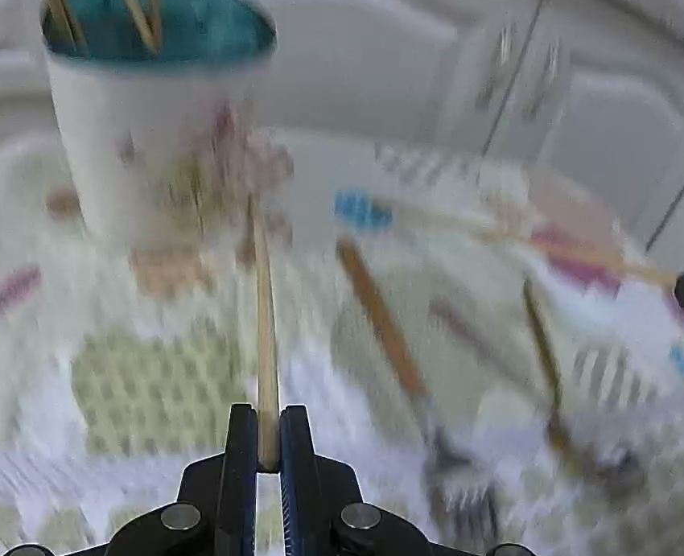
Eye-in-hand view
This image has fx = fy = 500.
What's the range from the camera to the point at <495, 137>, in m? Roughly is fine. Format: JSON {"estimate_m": 0.57}
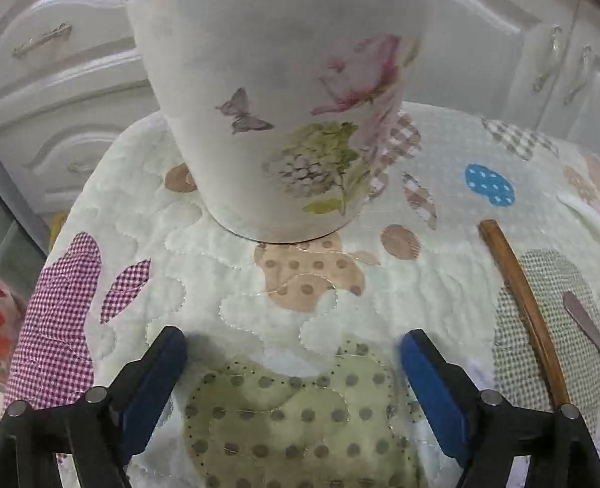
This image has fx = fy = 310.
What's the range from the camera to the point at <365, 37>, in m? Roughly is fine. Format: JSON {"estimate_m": 0.07}
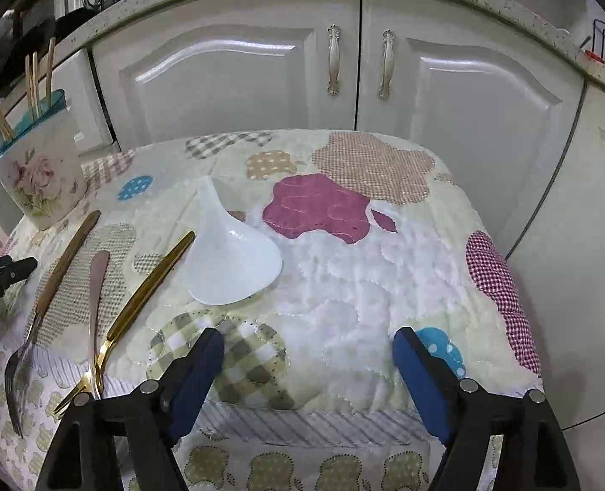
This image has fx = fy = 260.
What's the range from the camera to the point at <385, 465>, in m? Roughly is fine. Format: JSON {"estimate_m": 0.07}
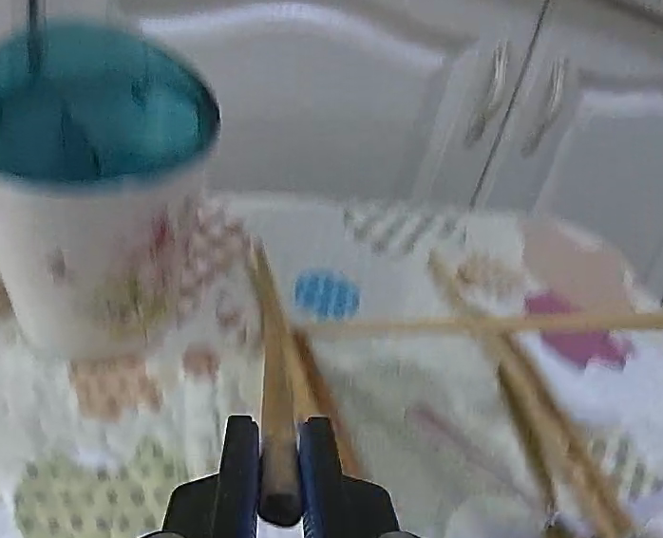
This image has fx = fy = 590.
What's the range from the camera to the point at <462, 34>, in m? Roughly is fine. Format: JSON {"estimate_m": 0.49}
